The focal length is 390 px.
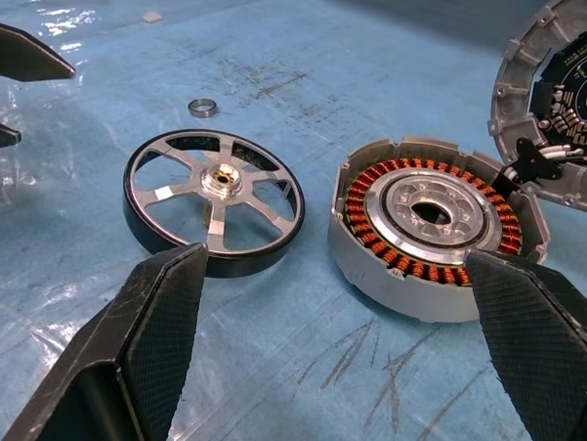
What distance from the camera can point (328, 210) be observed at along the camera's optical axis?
207mm

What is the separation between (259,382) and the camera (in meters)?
0.144

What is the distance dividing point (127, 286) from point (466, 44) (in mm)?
405

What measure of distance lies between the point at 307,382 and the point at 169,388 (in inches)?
3.23

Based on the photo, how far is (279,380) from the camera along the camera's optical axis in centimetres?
14.5

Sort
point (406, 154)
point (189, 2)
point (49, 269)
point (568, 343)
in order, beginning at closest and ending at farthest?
point (568, 343), point (49, 269), point (406, 154), point (189, 2)

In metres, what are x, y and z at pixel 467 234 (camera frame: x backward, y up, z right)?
(-0.160, -0.006, 0.073)

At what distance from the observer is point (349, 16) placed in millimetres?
417

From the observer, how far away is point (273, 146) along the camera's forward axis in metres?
0.247

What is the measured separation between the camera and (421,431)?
135mm

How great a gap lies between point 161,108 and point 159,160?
6.3cm

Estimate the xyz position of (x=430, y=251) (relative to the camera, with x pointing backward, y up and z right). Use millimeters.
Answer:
(-154, -13, 55)

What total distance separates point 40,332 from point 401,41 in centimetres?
37.4

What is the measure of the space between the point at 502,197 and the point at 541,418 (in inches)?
5.36

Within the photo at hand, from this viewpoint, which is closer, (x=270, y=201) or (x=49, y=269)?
(x=49, y=269)

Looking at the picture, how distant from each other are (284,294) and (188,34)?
1.006ft

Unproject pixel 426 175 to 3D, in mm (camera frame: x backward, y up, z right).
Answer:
(-186, 22, 64)

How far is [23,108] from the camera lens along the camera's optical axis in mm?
265

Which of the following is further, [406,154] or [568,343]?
[406,154]

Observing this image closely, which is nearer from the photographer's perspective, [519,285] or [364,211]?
[519,285]

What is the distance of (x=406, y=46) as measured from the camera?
363mm

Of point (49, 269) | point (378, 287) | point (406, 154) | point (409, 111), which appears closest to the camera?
point (378, 287)

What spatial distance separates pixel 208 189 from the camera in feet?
0.568
